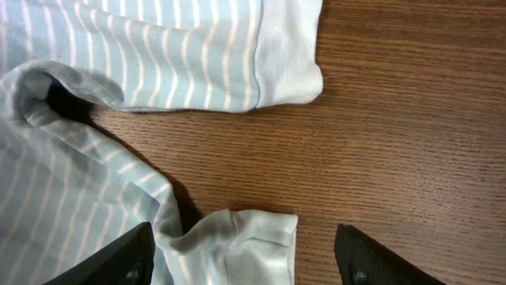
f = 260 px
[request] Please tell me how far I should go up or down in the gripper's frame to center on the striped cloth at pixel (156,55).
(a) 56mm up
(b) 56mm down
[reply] a
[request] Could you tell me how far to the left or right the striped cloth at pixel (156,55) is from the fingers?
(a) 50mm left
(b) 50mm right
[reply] a
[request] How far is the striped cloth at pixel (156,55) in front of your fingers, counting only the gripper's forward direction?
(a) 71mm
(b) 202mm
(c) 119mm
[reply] a
